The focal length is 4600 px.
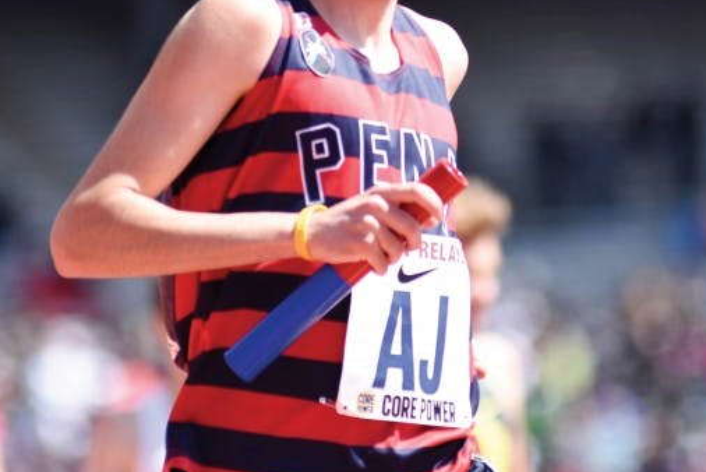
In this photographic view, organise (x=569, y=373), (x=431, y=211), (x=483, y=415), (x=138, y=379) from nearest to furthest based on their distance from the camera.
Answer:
(x=431, y=211)
(x=483, y=415)
(x=138, y=379)
(x=569, y=373)

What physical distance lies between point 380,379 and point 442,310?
0.28 m

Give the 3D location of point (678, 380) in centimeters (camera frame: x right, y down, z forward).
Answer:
(258, 114, 3651)

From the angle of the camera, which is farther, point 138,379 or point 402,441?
point 138,379

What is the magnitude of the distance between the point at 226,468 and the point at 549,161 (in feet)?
137

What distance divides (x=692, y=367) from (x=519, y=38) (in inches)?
831

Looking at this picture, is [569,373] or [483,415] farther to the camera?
[569,373]

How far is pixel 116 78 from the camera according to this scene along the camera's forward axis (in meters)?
55.9

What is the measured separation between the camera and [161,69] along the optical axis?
748 cm

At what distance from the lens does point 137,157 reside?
742cm

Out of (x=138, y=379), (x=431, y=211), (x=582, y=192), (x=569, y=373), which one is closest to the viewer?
(x=431, y=211)

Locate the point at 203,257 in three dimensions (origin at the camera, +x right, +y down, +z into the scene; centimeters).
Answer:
(-23, 3, 717)

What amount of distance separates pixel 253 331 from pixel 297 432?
0.20m

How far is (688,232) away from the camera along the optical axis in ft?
148

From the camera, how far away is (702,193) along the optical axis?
4792cm

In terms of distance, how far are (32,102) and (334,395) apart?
47.9m

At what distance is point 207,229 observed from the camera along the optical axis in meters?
7.16

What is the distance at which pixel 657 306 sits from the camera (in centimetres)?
3940

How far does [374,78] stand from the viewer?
7688mm

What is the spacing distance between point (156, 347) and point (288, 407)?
752 cm

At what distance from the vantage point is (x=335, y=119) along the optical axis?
24.6 ft

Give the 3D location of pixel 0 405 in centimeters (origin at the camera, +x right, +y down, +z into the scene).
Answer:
(-261, 126, 3411)

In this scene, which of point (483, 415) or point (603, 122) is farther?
point (603, 122)
